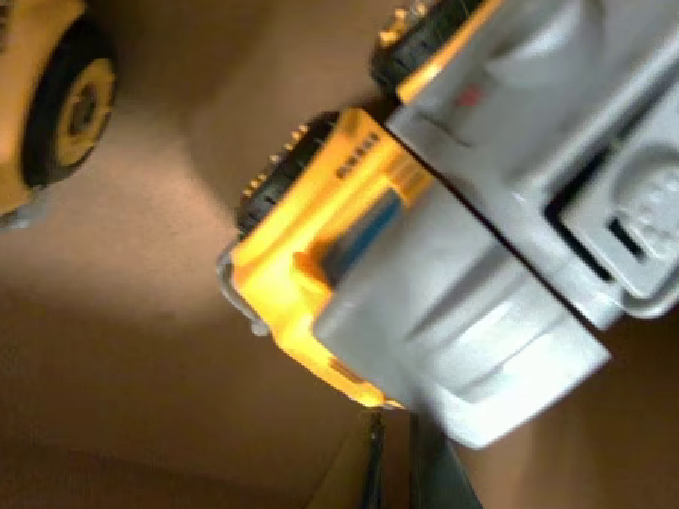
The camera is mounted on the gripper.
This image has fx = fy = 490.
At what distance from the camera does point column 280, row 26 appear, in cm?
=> 11.4cm
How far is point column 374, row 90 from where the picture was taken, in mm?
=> 121mm
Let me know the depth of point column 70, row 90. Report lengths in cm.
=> 9.1cm
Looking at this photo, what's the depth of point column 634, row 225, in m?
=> 0.072m
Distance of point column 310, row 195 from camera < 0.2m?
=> yes
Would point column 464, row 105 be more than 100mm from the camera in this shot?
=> no
